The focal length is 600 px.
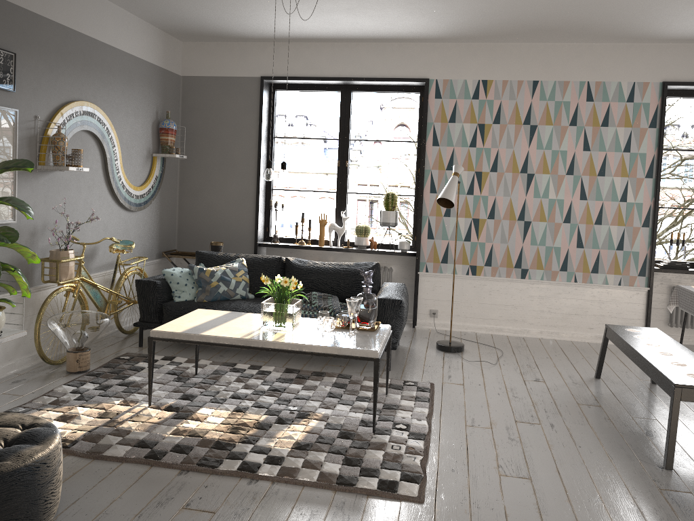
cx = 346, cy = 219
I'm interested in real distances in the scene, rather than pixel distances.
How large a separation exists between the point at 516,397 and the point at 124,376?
2.83 m

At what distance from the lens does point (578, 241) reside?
20.0 ft

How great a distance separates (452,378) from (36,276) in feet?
10.8

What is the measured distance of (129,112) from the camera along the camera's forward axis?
18.8ft

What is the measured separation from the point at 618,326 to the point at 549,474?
197cm

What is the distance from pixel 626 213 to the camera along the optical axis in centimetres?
599

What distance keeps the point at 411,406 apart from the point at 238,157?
12.1ft

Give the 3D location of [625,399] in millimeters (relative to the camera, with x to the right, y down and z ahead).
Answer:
(2038, 1312, 4382)

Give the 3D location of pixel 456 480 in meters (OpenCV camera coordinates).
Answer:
(0.55, 1.32, 3.03)

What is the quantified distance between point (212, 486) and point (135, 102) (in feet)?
13.3

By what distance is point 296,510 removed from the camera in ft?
8.78

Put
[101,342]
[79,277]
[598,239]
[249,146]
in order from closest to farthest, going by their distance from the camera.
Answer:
[79,277] < [101,342] < [598,239] < [249,146]

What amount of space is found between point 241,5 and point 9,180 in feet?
7.85

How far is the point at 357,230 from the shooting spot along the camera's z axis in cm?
654

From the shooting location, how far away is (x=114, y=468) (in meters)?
2.99

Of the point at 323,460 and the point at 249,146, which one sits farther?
the point at 249,146

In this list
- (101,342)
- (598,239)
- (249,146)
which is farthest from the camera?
(249,146)

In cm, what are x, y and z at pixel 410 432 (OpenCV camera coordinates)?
(37, 126, 355)

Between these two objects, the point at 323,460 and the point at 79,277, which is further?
the point at 79,277

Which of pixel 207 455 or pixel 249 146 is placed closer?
pixel 207 455

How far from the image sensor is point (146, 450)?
3154 mm

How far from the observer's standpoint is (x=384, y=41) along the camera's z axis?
6.27 m

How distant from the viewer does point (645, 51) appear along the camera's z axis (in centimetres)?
590
